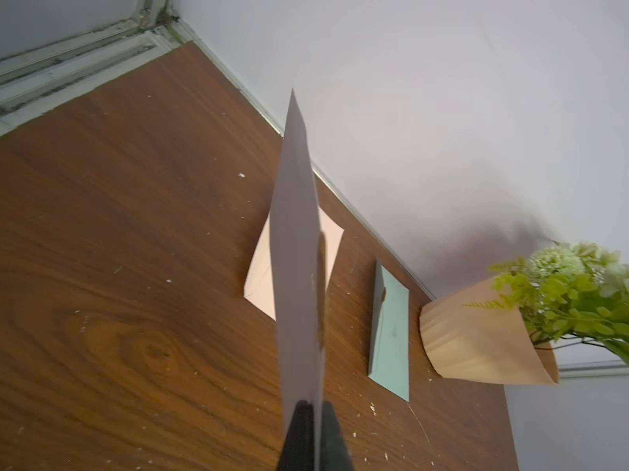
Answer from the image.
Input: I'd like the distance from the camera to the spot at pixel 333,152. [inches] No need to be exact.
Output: It's roughly 19 inches from the lens.
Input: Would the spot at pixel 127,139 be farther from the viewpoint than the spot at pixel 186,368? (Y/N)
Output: Y
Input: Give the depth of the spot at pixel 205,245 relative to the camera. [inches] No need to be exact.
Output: Depth: 12 inches.
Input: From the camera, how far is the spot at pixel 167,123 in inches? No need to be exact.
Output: 13 inches or so.
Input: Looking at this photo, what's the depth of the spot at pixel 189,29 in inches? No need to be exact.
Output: 16 inches.
